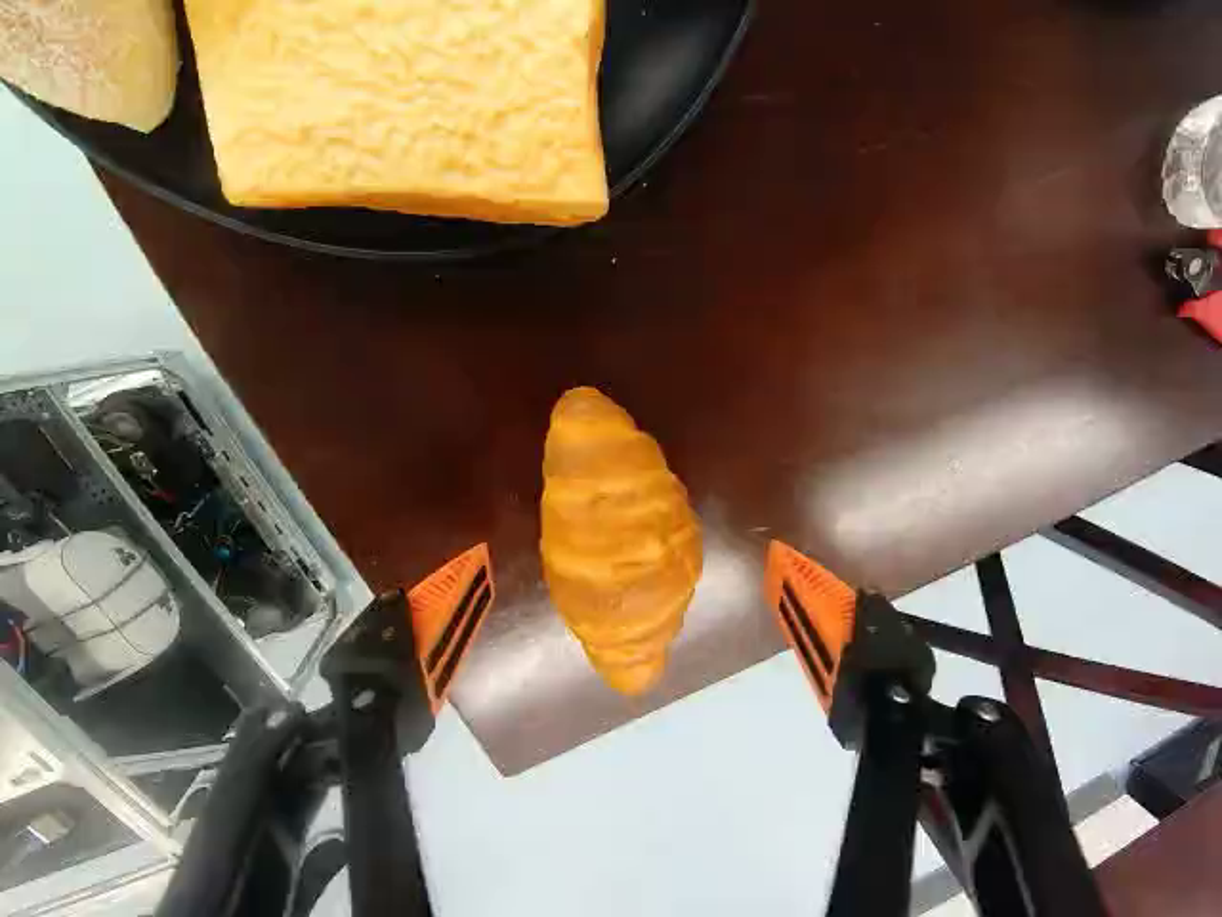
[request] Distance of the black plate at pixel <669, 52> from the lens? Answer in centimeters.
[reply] Approx. 14.8 centimeters
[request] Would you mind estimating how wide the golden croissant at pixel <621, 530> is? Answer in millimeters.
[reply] Approx. 63 millimeters
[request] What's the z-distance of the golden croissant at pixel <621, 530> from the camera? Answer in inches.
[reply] Approx. 6.7 inches
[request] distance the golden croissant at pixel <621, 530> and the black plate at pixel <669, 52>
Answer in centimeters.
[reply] Approx. 16.1 centimeters
